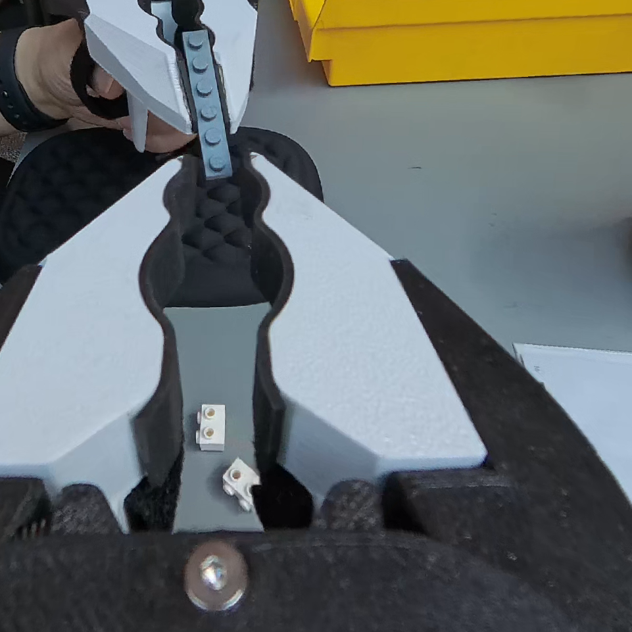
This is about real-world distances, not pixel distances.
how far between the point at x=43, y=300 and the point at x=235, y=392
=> 16.7 centimetres.
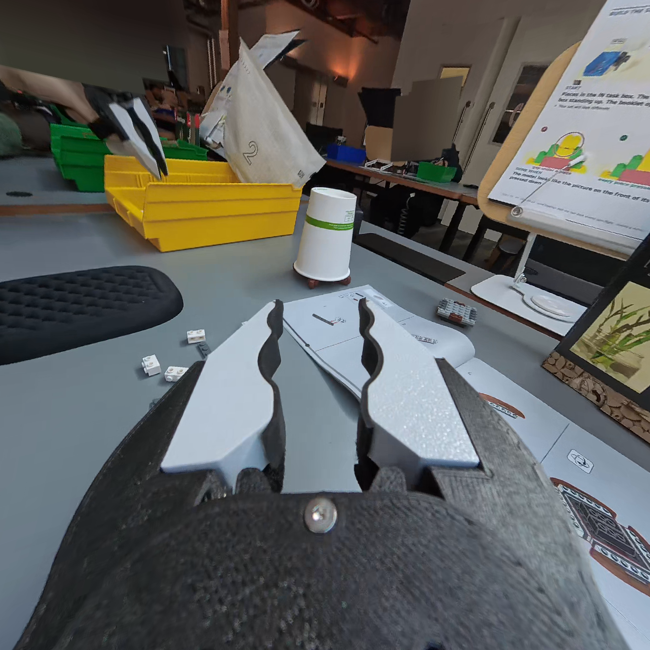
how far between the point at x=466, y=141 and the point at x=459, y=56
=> 106.3 centimetres.
